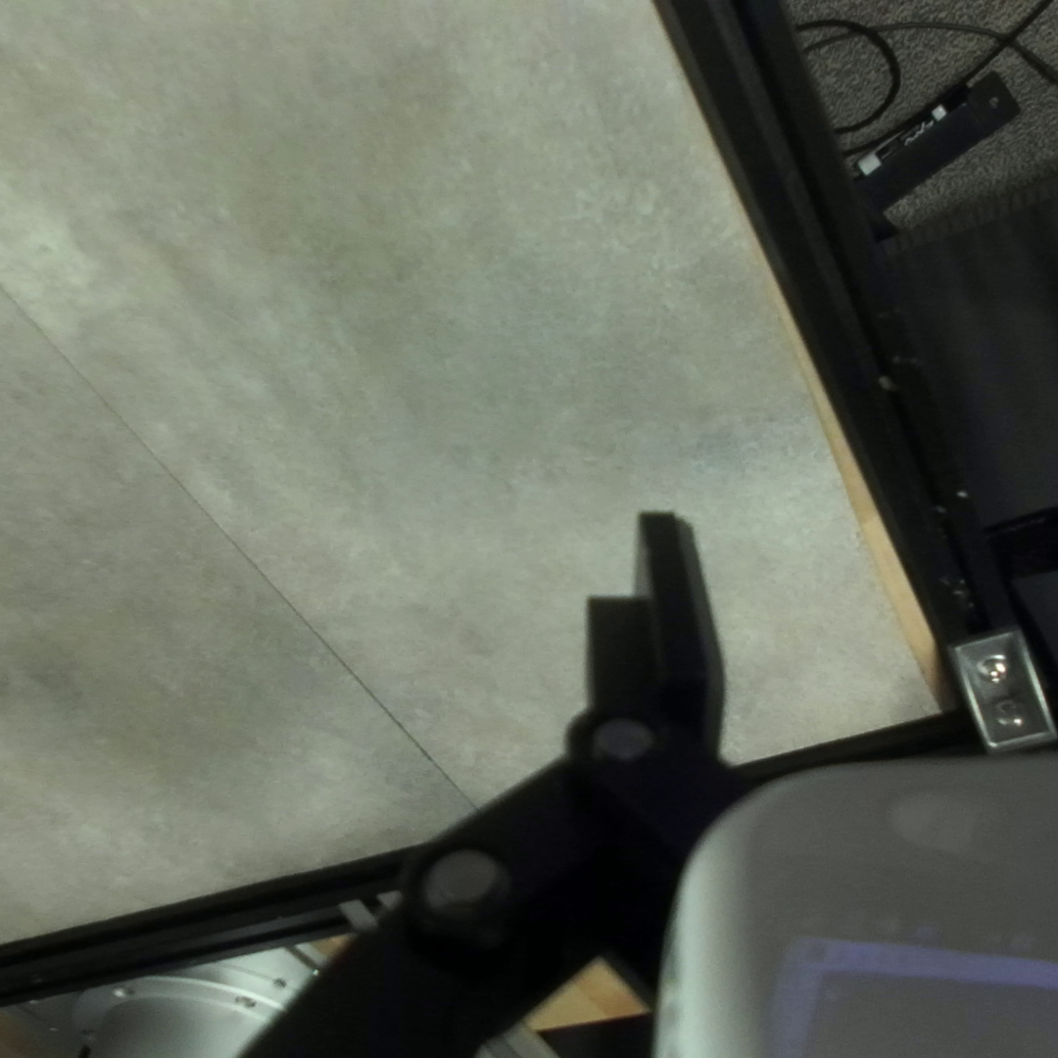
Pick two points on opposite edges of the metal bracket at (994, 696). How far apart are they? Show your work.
Physical size ~ 2.0 cm
Edge pixels: (967, 706), (1039, 682)
Size in pixels = sqrt((1039 - 967)**2 + (706 - 682)**2) = 76 px
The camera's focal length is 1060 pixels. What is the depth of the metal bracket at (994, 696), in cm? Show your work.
Distance = focal length * physical size / size in pixels = 1060 * 2.0 / 76 = 27.9 cm
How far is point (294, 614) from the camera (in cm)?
31.5
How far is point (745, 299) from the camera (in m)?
0.235
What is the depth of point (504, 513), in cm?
28.2
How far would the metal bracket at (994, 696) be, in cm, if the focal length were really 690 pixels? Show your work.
Distance = focal length * physical size / size in pixels = 690 * 2.0 / 76 = 18.2 cm
